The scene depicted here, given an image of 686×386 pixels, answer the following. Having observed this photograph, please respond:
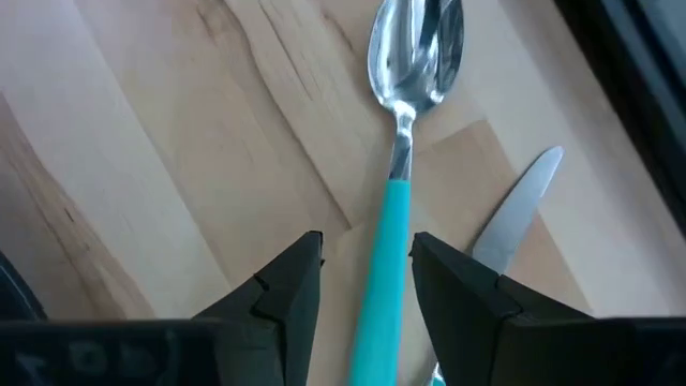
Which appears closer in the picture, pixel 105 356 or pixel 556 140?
pixel 105 356

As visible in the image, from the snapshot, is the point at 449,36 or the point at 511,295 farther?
the point at 449,36

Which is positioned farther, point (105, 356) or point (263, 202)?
point (263, 202)

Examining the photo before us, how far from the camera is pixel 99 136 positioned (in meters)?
0.149

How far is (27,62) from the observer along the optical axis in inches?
5.80

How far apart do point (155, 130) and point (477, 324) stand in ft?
0.474

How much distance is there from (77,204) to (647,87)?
0.807 feet

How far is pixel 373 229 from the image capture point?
0.155m

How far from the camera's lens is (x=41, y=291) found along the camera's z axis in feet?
0.480

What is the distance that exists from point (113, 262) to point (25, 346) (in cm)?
13.2

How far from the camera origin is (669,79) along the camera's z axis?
0.143 metres

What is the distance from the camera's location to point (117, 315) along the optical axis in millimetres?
148

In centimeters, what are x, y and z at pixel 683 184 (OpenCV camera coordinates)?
(15.9, -0.3, 16.0)

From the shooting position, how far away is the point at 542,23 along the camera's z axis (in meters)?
0.158

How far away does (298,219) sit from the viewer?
0.153 m

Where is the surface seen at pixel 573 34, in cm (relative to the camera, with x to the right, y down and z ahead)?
(10.8, -7.2, 15.9)

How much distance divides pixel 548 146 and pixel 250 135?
0.444 ft
